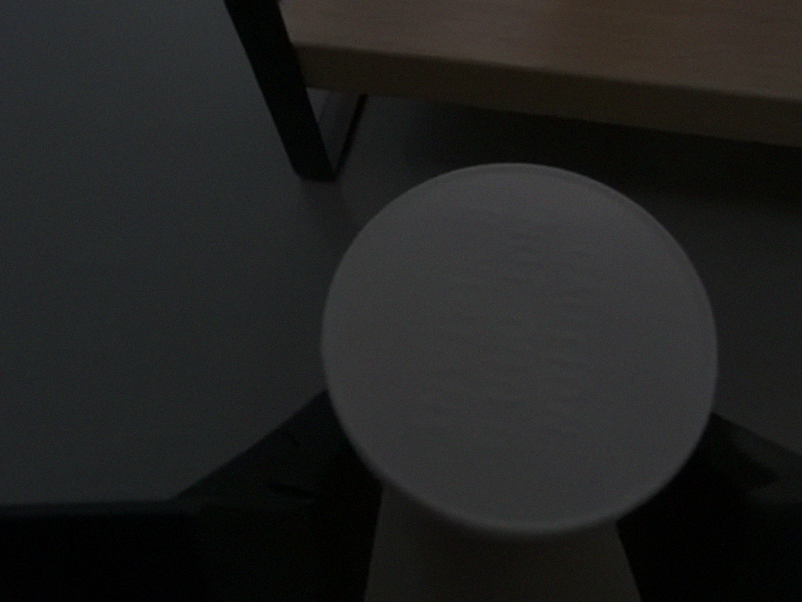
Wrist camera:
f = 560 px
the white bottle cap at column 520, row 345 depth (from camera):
7 cm.
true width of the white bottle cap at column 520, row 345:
5 cm.
